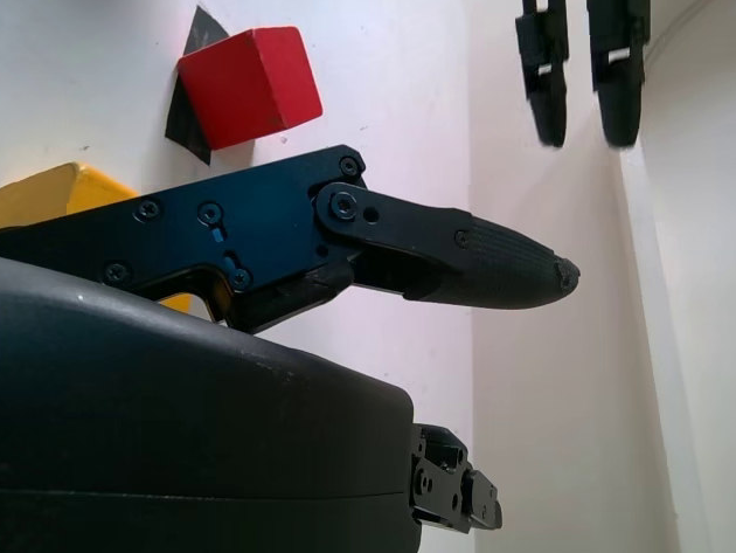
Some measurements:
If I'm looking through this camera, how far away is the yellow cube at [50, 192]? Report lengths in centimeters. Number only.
13.8
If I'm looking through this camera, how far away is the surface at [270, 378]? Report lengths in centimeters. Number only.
6.7
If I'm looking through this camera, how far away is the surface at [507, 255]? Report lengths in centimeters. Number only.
9.7
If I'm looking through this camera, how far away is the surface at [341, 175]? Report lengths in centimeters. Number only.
9.2
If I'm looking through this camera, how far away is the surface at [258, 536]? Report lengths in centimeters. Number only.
6.3
